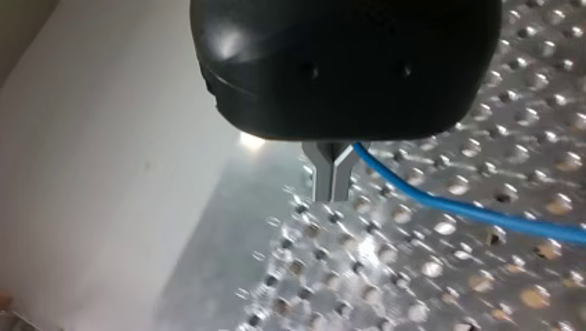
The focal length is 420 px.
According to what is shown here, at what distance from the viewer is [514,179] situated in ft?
0.604

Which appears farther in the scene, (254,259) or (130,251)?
(130,251)

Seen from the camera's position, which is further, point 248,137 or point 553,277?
point 248,137

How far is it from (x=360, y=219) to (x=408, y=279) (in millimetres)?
37

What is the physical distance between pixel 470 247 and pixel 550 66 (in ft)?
0.318

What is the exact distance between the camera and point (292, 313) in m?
0.198

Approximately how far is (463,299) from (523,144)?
75 millimetres

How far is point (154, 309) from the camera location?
231mm

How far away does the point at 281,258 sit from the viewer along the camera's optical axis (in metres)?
0.213

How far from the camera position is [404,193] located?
0.659 ft

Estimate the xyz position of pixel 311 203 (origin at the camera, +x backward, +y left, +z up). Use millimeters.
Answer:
(-220, -7, -13)

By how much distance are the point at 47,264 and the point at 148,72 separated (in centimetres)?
15.8

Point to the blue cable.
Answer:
(455, 210)

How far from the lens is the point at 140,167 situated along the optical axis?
287mm

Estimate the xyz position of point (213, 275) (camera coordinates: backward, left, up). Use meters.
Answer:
(-0.225, 0.045, -0.052)

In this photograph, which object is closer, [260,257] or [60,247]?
[260,257]

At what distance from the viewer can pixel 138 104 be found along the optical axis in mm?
320

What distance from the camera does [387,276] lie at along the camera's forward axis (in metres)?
0.188
